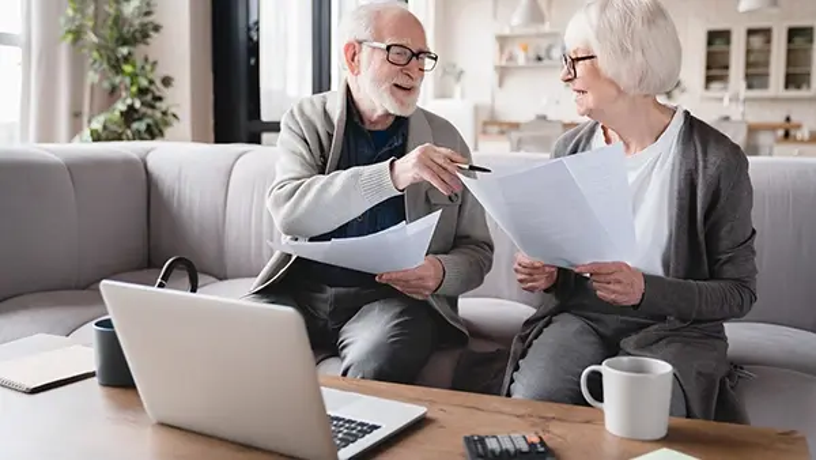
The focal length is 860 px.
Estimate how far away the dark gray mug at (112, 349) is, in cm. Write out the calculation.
Edges: (96, 320), (119, 387)
Physical span ~ 9.3 cm
Span in pixels = sqrt((119 - 96)**2 + (387 - 320)**2) = 71 px
Depth = focal length * physical span / span in pixels = 860 * 9.3 / 71 = 112.6 cm
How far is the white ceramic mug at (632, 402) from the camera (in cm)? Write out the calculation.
Edges: (580, 388), (672, 388)
Physical span ~ 9.9 cm
Span in pixels = 672 - 580 = 92 px
Depth = focal length * physical span / span in pixels = 860 * 9.9 / 92 = 92.5 cm
